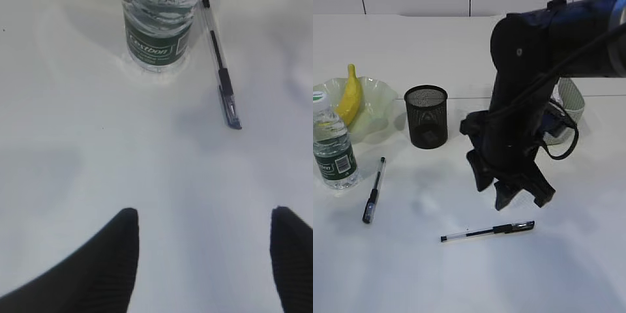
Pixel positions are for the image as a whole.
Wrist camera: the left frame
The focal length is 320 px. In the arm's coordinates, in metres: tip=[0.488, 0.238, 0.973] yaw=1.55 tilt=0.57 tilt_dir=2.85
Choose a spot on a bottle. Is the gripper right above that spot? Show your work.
Bottle: at (157, 33)
Spot straight below the gripper: (167, 215)
Gap right in the picture ≈ -0.018 m
Gap up in the picture ≈ 0.145 m
Picture right, in the arm's axes = (cos(yaw), sin(yaw)) = (cos(1.55), sin(1.55)) = (0.021, 1.000)
Picture up, in the arm's axes = (-sin(yaw), cos(yaw)) = (-1.000, 0.021)
Move = gap right · picture right + gap up · picture up = -0.018 · (0.021, 1.000) + 0.145 · (-1.000, 0.021) = (-0.145, -0.015) m
Target = tip + move = (0.488, 0.238) + (-0.145, -0.015) = (0.343, 0.223) m
Length of the move = √((-0.145)² + (-0.015)²) = 0.146 m
Lined up (within 0.02 m)? 0.146 ≥ 0.02, so no
